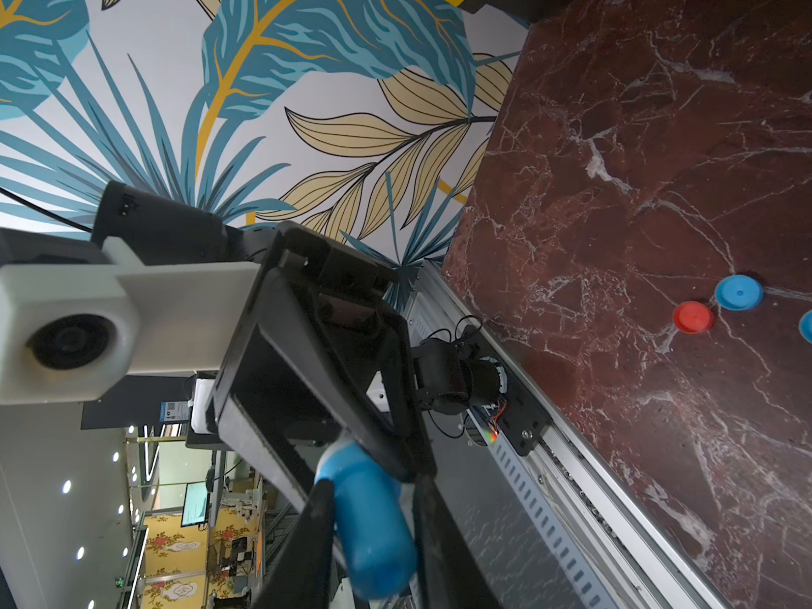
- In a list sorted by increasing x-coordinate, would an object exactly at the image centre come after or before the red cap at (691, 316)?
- before
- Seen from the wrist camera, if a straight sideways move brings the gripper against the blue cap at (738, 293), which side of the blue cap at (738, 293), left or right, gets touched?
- left
